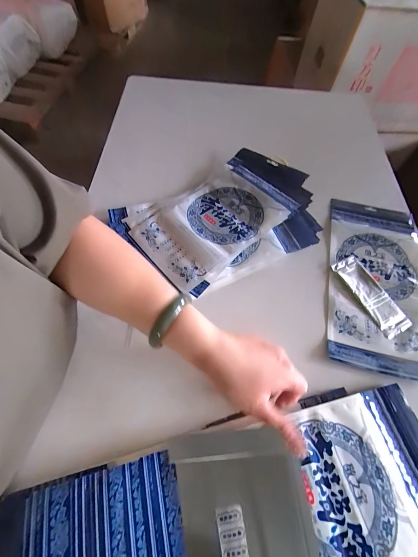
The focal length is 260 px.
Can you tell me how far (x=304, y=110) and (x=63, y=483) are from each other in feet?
2.89

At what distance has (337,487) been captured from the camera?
26.8 cm

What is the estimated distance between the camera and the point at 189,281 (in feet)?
1.24

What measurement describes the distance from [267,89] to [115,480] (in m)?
0.80

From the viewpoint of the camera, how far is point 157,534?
0.25 meters

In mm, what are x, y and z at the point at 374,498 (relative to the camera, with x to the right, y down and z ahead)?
(168, 224, 265)

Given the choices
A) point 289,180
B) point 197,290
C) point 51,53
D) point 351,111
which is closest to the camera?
point 197,290

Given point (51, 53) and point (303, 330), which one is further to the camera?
point (51, 53)

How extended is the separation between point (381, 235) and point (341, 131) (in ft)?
1.70

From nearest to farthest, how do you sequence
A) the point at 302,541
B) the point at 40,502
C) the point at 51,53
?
the point at 302,541 → the point at 40,502 → the point at 51,53

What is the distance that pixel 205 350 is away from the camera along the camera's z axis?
26.1 cm

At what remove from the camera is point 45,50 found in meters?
1.49

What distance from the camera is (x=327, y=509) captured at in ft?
0.85

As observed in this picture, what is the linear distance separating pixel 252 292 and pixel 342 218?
9.13 inches

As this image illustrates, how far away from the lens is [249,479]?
20.9 cm

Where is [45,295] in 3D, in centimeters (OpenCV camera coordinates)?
(-16.0, 1.6, 25.5)

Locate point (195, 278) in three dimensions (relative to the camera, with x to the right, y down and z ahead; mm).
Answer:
(-19, 0, 380)

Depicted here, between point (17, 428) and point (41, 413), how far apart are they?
0.03 metres

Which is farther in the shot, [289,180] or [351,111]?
[351,111]

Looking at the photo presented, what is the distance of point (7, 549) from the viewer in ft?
0.83

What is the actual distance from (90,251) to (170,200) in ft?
0.73

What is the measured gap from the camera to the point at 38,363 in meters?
0.26

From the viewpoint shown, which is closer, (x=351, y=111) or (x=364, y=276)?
(x=364, y=276)
